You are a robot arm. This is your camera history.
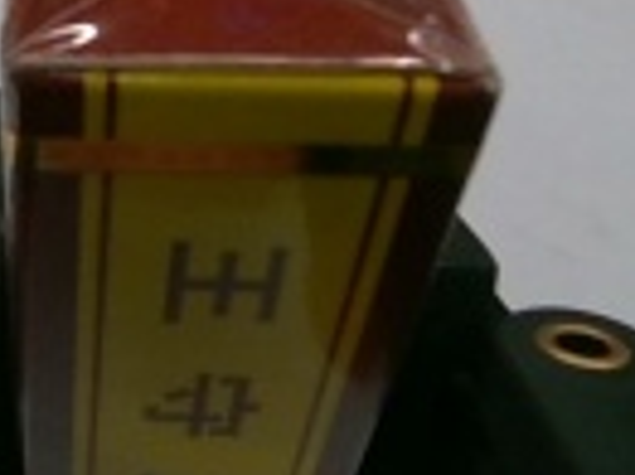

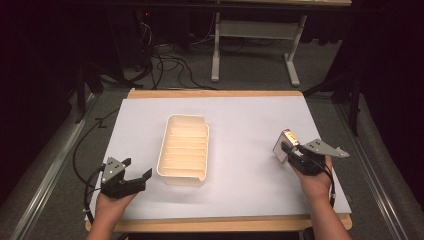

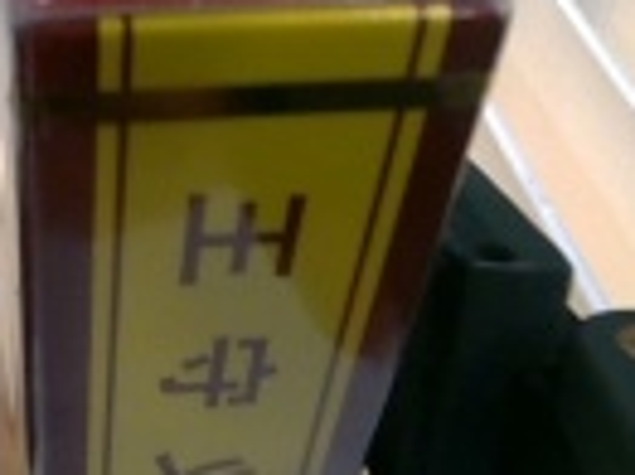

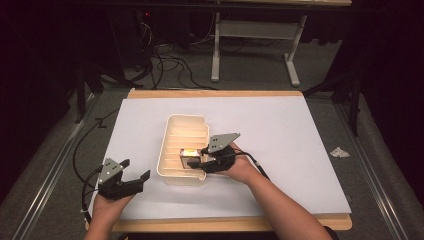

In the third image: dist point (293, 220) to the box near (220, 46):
1.3 cm
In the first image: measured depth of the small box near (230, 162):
5.8 cm
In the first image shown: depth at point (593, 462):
6.7 cm
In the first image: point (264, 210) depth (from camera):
6.1 cm
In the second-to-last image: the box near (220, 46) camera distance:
5.1 cm
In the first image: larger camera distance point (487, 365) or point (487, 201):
Point (487, 201)
